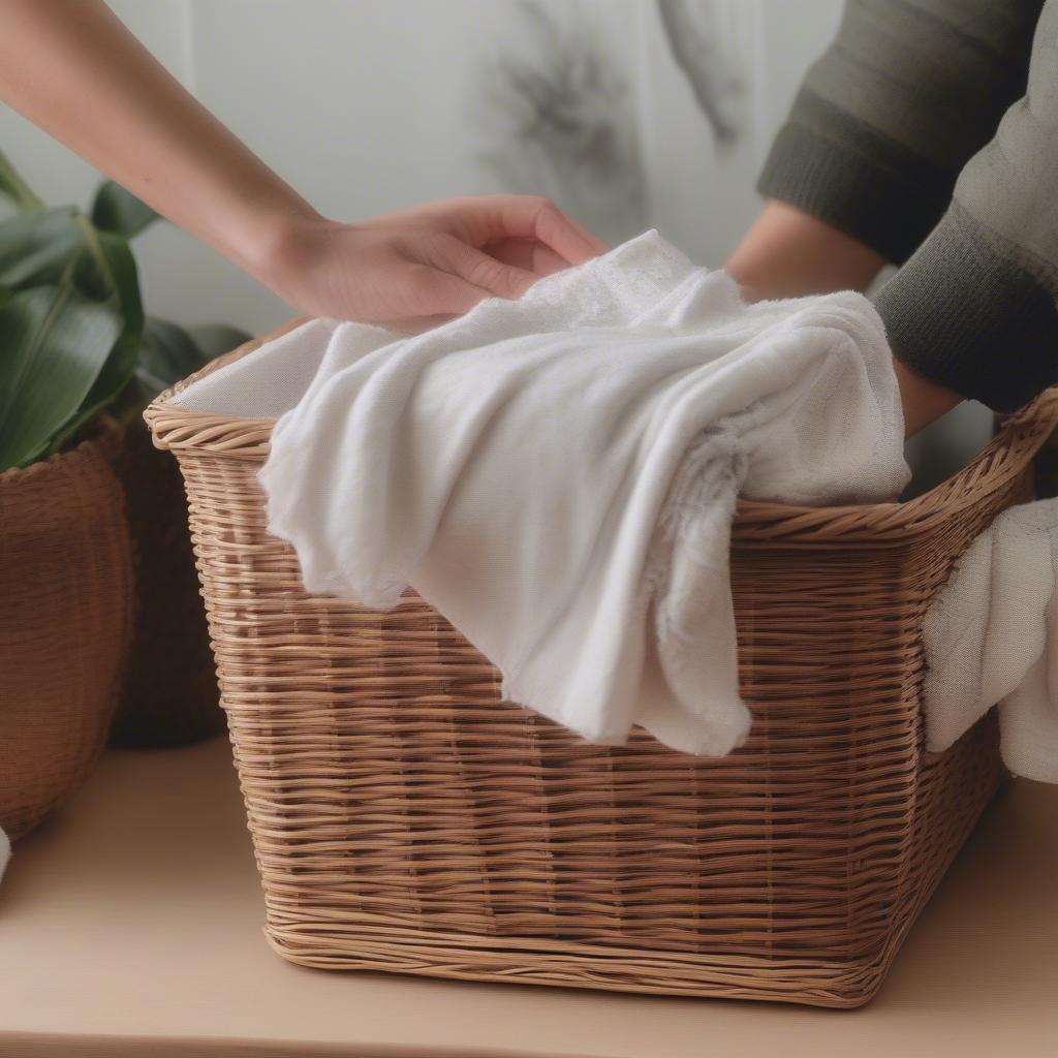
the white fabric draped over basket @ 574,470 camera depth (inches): 29
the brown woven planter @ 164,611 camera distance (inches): 42
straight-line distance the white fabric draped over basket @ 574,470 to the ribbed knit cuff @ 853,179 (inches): 13
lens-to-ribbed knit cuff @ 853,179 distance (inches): 39
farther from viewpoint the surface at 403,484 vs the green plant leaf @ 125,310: green plant leaf @ 125,310
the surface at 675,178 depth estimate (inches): 43
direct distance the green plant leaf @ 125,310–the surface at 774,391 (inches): 15
